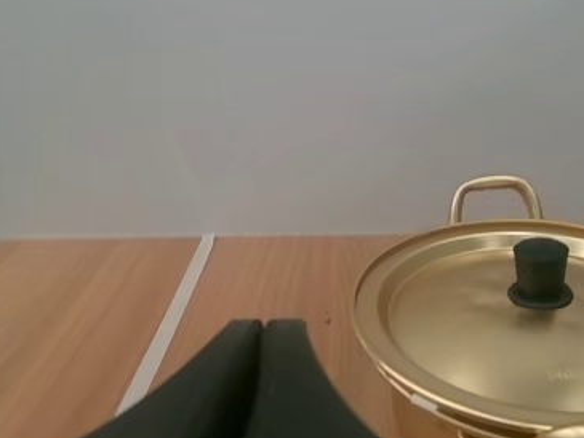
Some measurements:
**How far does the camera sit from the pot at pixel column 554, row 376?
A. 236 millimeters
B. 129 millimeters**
A

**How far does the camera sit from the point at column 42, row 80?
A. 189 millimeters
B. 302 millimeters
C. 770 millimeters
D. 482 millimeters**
D

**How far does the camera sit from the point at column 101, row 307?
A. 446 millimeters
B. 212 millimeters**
A

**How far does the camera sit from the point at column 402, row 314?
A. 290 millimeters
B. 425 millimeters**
A

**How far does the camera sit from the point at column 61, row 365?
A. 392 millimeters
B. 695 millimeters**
A

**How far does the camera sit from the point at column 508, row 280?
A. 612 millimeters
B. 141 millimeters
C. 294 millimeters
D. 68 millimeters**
C

